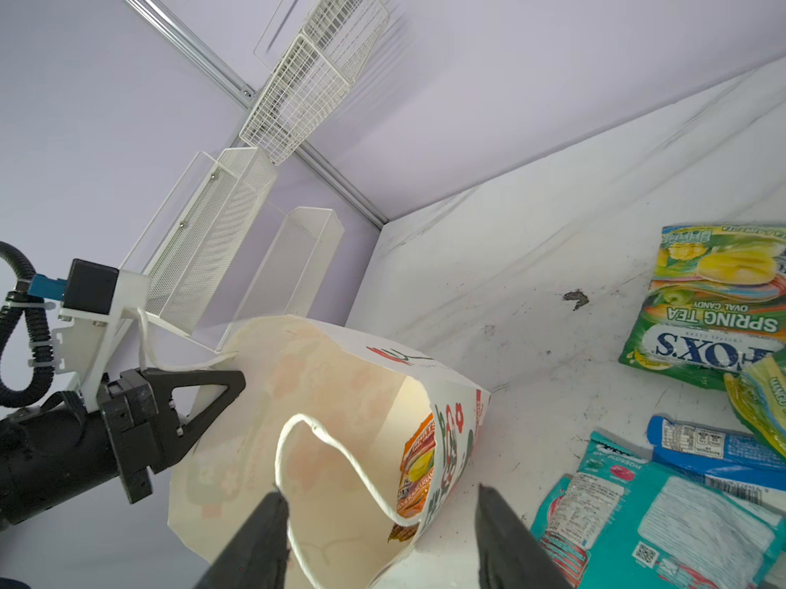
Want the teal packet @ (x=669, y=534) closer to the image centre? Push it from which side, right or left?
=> Right.
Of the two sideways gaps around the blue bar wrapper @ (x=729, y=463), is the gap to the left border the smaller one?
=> No.
